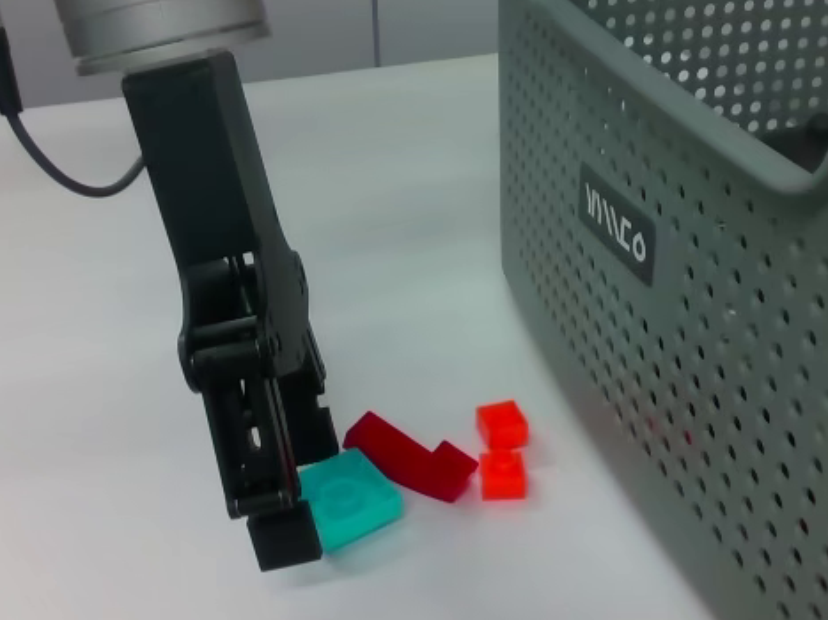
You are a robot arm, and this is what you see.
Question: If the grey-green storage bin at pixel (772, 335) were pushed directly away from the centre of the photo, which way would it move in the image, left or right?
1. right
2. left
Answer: 1

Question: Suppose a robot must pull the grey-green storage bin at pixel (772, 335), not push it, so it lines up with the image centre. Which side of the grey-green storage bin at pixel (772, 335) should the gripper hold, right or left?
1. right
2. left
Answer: 2

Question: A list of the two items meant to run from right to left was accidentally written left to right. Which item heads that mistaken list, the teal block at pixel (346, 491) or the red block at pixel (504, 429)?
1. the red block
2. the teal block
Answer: 2

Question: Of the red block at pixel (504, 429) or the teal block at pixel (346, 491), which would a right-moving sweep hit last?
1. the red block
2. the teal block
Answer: 1

